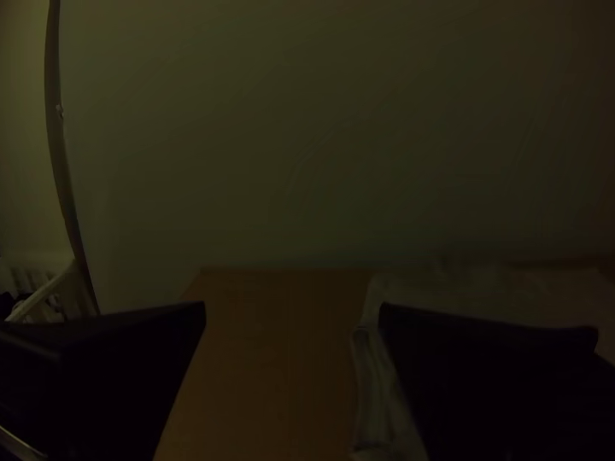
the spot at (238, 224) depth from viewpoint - 56.6 cm
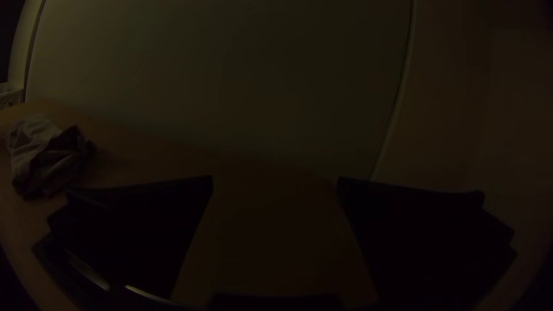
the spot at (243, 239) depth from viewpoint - 25.1 cm
